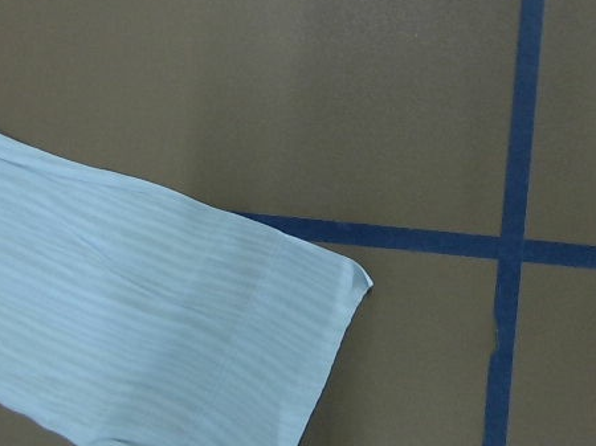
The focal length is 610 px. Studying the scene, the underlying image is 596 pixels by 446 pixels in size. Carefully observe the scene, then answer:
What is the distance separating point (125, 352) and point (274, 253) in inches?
3.28

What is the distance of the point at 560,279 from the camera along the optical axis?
26.7cm

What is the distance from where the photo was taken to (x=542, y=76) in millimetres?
270

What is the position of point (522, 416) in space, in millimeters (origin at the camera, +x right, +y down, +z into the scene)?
(97, 83, 267)

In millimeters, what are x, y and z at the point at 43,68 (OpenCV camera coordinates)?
(-123, -75, 292)

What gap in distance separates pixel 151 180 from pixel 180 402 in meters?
0.103

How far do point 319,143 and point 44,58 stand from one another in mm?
139

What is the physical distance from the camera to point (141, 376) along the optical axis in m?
0.281

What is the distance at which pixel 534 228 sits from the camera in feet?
0.880

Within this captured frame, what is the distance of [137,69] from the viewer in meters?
0.287

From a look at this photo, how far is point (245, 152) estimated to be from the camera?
11.08 inches

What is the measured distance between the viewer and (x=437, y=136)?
0.274m

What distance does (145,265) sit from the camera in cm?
28.4

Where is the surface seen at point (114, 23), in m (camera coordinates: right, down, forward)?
(-0.087, -0.095, 0.289)

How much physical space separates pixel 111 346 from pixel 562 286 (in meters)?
0.203

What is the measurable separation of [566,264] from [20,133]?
25.8cm

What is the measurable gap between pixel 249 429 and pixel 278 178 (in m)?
0.113

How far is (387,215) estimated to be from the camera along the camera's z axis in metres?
0.275
